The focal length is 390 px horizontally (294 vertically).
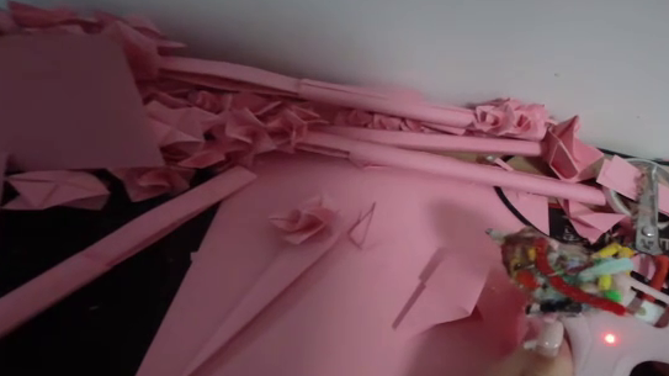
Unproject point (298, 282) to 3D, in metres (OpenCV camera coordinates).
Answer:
(-0.019, 0.074, 0.252)

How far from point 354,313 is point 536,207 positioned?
6.48 inches

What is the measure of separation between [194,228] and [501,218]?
0.19 m

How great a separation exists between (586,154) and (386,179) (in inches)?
6.20

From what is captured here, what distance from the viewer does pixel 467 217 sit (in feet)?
0.90

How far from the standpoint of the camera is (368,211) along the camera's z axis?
276 mm

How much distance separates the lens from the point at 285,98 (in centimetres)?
28.3

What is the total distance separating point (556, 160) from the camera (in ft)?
0.91

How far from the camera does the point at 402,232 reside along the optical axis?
26.6cm

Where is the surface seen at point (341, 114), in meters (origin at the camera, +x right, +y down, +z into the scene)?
(0.006, -0.073, 0.313)

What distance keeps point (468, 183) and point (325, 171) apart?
10.2 cm

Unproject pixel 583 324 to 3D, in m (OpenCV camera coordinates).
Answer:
(0.103, 0.080, 0.142)

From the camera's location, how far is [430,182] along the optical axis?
0.940 feet

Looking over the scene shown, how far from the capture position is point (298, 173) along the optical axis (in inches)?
11.57

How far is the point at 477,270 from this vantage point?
215mm

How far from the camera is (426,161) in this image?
0.29 m
